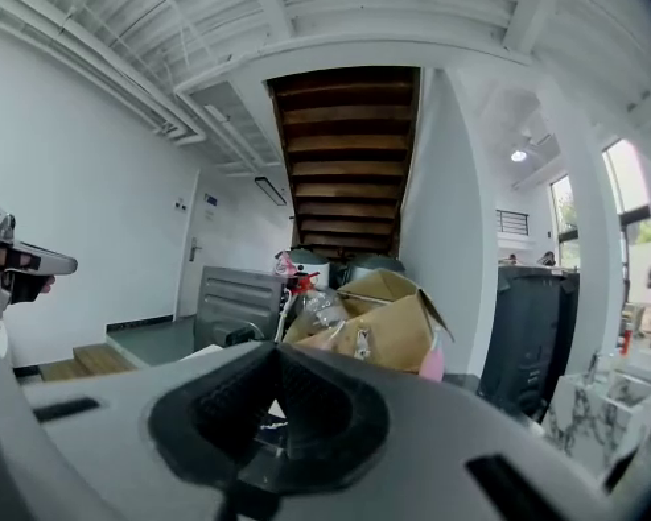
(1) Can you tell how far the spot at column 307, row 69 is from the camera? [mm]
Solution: ~1100 mm
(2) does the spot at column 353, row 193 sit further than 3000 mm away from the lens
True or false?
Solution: false
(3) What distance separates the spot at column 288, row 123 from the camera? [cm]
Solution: ~156.4 cm
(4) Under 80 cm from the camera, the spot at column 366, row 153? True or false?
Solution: false
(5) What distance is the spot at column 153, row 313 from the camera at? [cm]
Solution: ~169.6 cm
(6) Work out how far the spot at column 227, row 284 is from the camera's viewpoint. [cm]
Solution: ~97.0 cm
